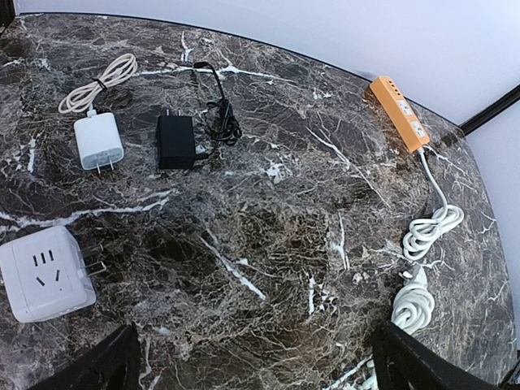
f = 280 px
Tell me which way the white charger should move sideways to be centred in the frame.
(1) left
(2) right
(2)
Farther from the gripper's fingertips: the white cube adapter at column 45, row 273 or the black adapter at column 175, row 140?
(1) the black adapter
(2) the white cube adapter
(1)
If the white cube adapter at column 45, row 273 is the reference, is the white charger closer to the camera or farther away?
(1) farther
(2) closer
(1)
The white cube adapter at column 45, row 273 stays where it is. Does the white charger need to move up or down in the image to get there?
(1) down
(2) up
(1)
